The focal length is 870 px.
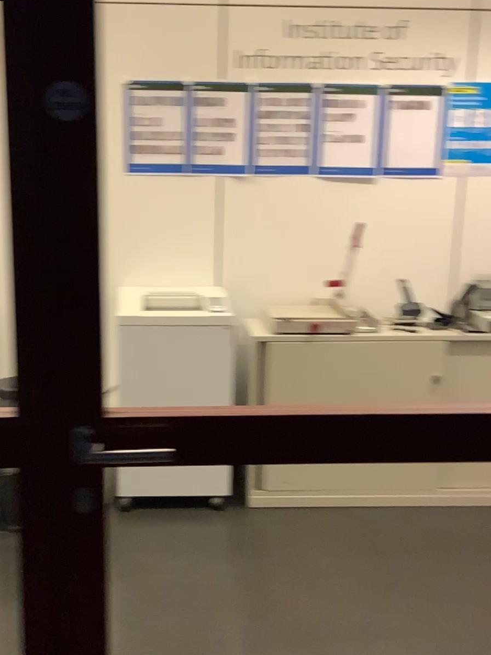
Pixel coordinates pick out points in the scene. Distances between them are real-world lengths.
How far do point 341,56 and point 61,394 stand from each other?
2.97 meters

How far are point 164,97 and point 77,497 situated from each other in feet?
9.05

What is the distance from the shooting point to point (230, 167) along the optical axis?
13.2 feet

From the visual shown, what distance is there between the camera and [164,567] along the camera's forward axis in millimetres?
3297

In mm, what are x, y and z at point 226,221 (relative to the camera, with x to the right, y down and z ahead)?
(-92, -495, 4077)

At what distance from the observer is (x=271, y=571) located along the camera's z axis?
3.28 m

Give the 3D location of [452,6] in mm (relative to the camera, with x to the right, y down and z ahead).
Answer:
(929, -1442, 4019)

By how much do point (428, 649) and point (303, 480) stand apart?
1.18 m

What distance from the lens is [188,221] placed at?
4051 mm

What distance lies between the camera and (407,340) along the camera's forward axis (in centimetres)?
384

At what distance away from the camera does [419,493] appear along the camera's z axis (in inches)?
155

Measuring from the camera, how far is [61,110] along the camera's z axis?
1355mm

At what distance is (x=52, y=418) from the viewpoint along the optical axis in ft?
4.75

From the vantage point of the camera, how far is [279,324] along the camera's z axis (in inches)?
153

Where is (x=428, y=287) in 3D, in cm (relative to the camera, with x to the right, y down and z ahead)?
(87, -19, 427)

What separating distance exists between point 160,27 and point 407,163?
129cm
